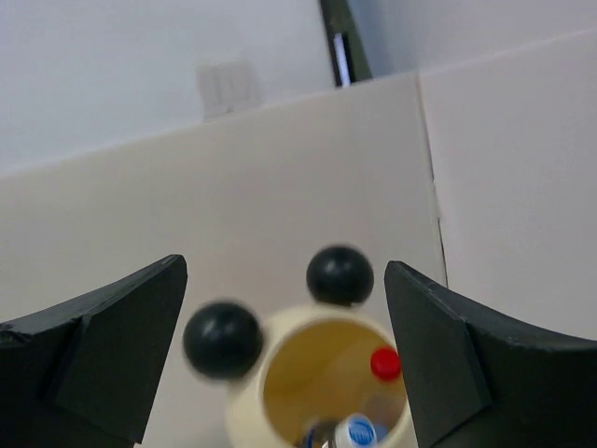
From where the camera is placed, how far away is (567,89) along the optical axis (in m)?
0.475

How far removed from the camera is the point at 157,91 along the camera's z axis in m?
0.547

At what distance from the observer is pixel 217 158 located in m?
0.560

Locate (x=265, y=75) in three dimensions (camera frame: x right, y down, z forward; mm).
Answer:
(-55, -253, 607)

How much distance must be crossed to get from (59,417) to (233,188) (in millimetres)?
514

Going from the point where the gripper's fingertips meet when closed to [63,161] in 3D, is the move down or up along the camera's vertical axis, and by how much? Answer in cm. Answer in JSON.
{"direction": "up", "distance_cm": 10.4}

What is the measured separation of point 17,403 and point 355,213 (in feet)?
2.087

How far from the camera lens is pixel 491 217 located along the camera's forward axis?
65.0cm

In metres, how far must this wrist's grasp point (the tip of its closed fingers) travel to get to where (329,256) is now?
0.245

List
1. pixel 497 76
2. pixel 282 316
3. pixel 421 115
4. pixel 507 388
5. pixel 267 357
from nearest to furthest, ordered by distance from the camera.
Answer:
pixel 507 388 → pixel 267 357 → pixel 282 316 → pixel 497 76 → pixel 421 115

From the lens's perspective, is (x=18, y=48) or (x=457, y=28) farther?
(x=457, y=28)

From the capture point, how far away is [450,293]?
0.107 meters

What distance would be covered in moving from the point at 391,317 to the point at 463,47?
0.599 m

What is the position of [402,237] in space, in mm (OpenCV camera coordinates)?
(208, 20, 734)

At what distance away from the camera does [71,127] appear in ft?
1.687

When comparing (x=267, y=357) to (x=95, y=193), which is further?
(x=95, y=193)

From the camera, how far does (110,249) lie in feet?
1.684

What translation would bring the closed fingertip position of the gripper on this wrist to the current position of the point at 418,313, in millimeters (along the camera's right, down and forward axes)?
(42, 9, -40)

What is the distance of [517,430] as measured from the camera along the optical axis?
6.4 centimetres

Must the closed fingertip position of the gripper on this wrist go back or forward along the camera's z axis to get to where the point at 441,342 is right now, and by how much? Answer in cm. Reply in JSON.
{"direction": "back", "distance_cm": 5.7}

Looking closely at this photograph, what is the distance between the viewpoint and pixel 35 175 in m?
0.464

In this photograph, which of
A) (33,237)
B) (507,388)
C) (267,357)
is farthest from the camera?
(33,237)

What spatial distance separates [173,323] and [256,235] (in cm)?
46.5

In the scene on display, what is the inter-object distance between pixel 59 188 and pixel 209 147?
0.680ft

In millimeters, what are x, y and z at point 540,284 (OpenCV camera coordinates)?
(402, 94, 603)

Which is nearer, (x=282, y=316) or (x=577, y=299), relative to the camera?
(x=282, y=316)

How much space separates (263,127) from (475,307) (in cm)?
53.0
